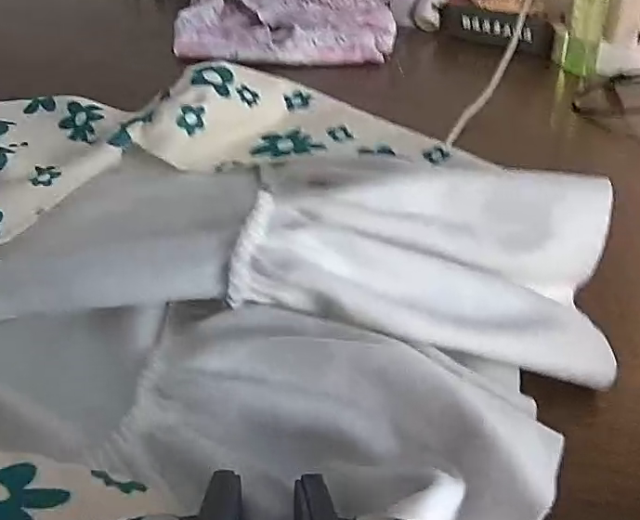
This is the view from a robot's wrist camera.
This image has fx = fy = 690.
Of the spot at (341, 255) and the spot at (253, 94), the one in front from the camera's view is the spot at (341, 255).
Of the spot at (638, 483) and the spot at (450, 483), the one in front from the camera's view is the spot at (450, 483).
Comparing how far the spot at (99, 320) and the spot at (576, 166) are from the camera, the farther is the spot at (576, 166).
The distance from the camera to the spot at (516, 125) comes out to 45.1 cm.
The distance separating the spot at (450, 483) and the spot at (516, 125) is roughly 35.6 cm.
